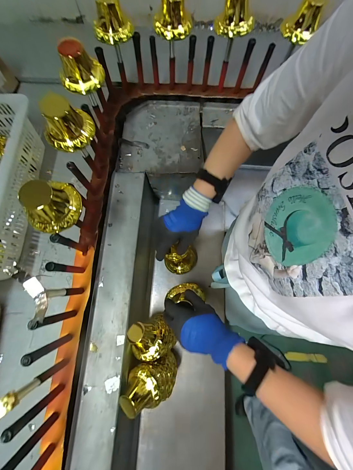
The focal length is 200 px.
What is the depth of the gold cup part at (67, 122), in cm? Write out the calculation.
Edge pixels: (62, 95), (62, 151)
True size ≈ 10.5 cm
Size in the image = 151 - 95 = 56 px
Distance = focal length × true size / size in the image = 200 × 10.5 / 56 = 37.5 cm
